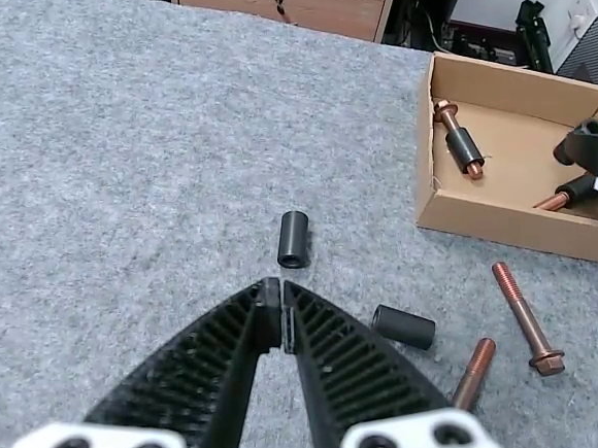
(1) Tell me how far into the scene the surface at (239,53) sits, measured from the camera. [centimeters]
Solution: Close to 42 cm.
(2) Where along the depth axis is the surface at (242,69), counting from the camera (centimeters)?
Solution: I'd estimate 41 cm.
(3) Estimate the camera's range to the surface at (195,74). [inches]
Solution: Roughly 16 in.
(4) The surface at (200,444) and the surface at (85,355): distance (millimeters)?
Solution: About 209 mm.
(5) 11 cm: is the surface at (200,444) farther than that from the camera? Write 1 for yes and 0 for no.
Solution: 0
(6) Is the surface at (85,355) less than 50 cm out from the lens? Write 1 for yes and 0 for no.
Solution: 1
